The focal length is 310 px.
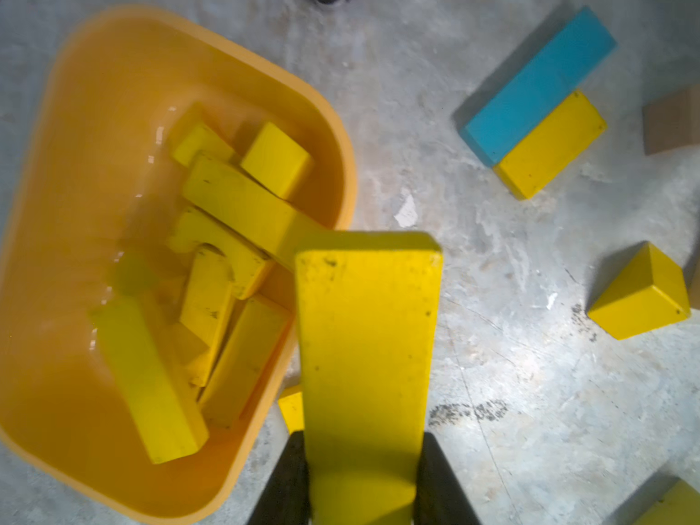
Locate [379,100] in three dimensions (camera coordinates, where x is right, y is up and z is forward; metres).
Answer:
(0.020, 0.100, 0.204)

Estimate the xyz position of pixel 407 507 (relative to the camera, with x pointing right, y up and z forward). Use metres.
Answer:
(0.014, -0.055, 0.073)

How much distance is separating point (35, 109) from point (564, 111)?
0.361m

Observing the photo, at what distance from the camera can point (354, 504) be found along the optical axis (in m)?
0.073

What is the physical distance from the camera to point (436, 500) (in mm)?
60

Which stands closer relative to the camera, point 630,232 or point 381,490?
point 381,490

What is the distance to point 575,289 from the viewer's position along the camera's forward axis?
0.663 ft

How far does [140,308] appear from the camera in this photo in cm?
16.9

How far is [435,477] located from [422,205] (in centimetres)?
16.7

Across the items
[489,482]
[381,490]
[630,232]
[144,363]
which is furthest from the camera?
[489,482]

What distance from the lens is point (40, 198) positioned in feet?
0.563

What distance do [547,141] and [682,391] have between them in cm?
18.5

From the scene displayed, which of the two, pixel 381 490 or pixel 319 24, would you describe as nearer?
pixel 381 490

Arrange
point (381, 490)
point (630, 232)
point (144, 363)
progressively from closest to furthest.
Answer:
1. point (381, 490)
2. point (144, 363)
3. point (630, 232)

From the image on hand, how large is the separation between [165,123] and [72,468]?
0.209m

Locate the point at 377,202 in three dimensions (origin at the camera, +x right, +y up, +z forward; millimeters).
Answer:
(19, 38, 211)

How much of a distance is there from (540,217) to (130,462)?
30.6 centimetres

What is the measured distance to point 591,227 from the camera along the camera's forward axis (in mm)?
197

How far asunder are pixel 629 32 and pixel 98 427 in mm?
414

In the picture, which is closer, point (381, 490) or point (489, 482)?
point (381, 490)

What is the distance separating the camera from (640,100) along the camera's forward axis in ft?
0.610

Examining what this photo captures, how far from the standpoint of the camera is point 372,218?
213mm

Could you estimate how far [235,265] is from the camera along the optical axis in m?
0.195
